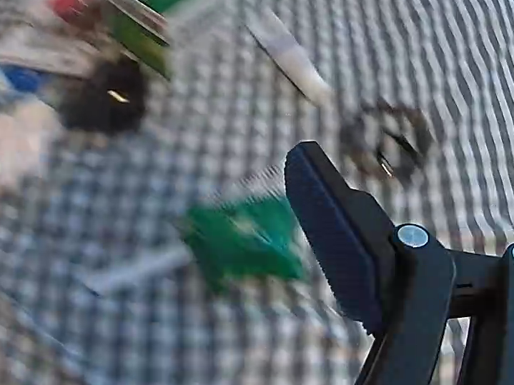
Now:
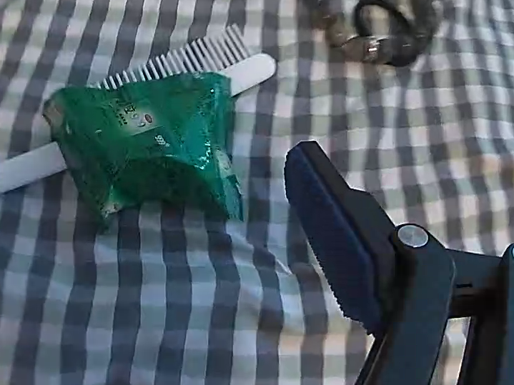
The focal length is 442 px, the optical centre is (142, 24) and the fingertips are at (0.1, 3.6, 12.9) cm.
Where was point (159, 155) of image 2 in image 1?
[258, 246]
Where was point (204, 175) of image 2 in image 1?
[284, 258]
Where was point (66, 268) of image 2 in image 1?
[192, 318]
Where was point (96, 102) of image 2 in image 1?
[215, 216]
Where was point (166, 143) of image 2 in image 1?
[259, 239]
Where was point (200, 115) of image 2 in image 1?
[278, 218]
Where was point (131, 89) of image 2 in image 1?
[233, 205]
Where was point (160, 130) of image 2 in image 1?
[255, 230]
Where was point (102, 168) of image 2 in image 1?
[222, 256]
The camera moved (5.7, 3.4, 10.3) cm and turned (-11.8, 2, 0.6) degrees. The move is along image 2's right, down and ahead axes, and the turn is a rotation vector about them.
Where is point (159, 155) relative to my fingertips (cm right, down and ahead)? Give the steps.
Match in image 1: (258, 246)
Lens distortion: too large to triangulate
Depth by eye ≈ 16.0 cm
Right of the camera ≈ 0.6 cm
Down from the camera ≈ 4.9 cm
From the fingertips = (right, down, depth) - fingertips = (0.6, 4.9, 16.0) - (0.1, 3.6, 12.9) = (0.5, 1.3, 3.1) cm
Between the fingers? no
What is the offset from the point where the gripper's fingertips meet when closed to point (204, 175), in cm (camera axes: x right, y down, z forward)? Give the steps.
Match in image 1: (284, 258)
Lens distortion: too large to triangulate
Depth by eye ≈ 16.0 cm
Right of the camera ≈ 2.4 cm
Down from the camera ≈ 5.7 cm
From the fingertips = (right, down, depth) - fingertips = (2.4, 5.7, 16.0) - (0.1, 3.6, 12.9) = (2.3, 2.1, 3.1) cm
Between the fingers? no
